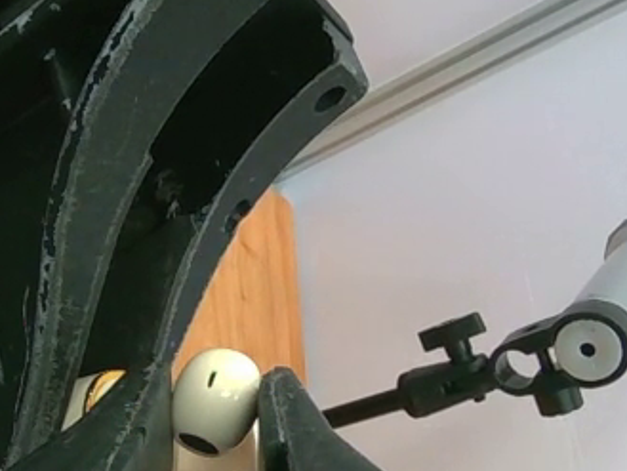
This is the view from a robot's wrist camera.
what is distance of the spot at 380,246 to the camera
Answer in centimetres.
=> 82.8 centimetres
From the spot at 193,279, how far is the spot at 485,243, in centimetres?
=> 61.6 centimetres
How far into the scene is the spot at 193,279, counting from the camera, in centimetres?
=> 17.2 centimetres
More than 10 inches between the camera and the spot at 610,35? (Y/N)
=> Y
